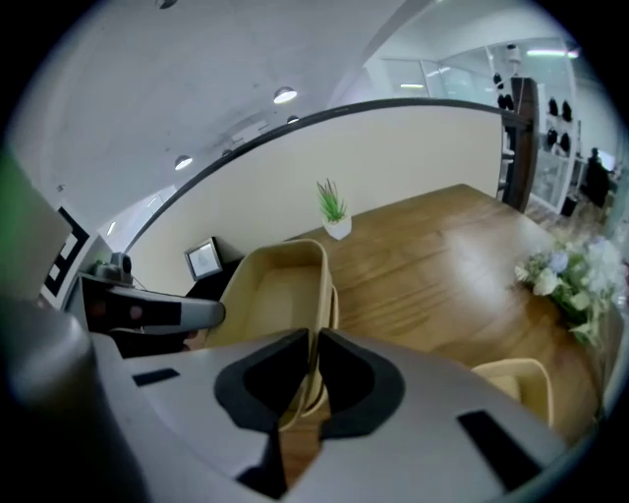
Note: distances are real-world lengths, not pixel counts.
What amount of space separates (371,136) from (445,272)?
32.6 centimetres

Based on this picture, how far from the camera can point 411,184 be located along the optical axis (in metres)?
0.347

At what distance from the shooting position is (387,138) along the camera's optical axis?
28.0 centimetres

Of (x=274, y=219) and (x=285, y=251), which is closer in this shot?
(x=285, y=251)

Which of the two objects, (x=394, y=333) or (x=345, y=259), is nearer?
(x=394, y=333)

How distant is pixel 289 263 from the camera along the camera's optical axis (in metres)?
0.171

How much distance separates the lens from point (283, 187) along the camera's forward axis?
34.0 cm

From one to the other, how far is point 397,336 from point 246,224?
0.420 meters

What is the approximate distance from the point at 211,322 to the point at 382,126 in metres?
0.460

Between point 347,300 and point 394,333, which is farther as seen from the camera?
point 347,300

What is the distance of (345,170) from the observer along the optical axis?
0.326m

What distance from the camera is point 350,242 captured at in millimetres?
316

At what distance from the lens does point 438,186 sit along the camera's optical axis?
349 mm

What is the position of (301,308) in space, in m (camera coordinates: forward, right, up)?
(0.144, -0.015, -0.054)

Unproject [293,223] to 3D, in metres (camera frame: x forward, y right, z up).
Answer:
(0.397, -0.063, 0.087)

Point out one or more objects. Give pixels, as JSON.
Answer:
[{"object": "spare container", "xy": [521, 386]}]

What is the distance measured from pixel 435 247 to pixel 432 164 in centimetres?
27.9

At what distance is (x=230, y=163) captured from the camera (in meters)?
0.293
